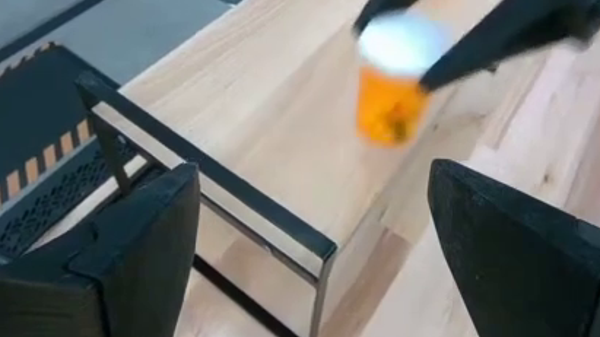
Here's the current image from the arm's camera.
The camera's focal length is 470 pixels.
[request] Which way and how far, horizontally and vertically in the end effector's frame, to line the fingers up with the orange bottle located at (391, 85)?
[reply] right by 5.2 cm, down by 2.0 cm
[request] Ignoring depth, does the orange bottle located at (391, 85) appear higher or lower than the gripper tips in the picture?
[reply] higher
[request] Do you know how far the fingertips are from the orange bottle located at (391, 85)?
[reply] 14.6 cm
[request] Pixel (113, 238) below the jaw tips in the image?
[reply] yes
